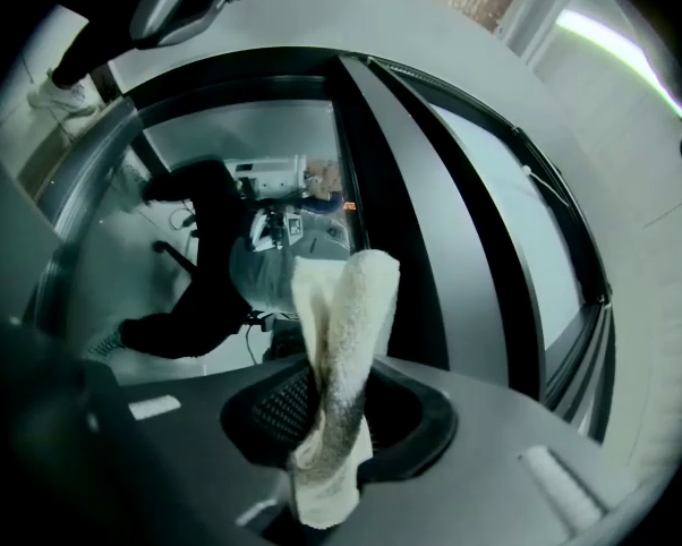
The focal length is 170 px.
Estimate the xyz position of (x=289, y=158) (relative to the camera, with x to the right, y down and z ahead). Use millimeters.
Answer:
(-245, -540, 697)

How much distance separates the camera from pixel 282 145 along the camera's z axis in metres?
0.622

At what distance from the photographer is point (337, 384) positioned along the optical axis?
0.240 ft

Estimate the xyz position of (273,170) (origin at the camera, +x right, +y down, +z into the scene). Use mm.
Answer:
(-771, -1162, 1698)

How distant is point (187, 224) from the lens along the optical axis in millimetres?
900

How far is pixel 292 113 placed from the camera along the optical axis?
485 mm

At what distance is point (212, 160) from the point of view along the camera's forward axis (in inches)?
18.76

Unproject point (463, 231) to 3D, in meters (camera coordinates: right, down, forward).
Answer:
(0.094, -0.031, 0.112)

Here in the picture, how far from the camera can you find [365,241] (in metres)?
0.194

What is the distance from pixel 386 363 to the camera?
80mm

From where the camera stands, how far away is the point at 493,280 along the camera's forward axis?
0.344 feet

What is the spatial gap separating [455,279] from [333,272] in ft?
0.253

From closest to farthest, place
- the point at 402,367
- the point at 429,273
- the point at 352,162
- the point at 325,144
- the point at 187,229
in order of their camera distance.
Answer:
the point at 402,367 < the point at 429,273 < the point at 352,162 < the point at 325,144 < the point at 187,229

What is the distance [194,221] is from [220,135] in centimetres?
73.4

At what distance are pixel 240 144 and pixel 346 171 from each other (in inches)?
26.31

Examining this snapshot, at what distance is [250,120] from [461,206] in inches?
30.62

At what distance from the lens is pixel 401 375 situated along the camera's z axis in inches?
2.58

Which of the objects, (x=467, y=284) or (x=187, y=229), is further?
(x=187, y=229)

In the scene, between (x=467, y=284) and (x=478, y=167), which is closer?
(x=467, y=284)

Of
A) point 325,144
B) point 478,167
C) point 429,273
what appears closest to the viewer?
point 429,273

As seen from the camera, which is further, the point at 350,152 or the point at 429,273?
the point at 350,152

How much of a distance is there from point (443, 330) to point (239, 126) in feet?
2.830

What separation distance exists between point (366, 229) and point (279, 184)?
210.2 centimetres
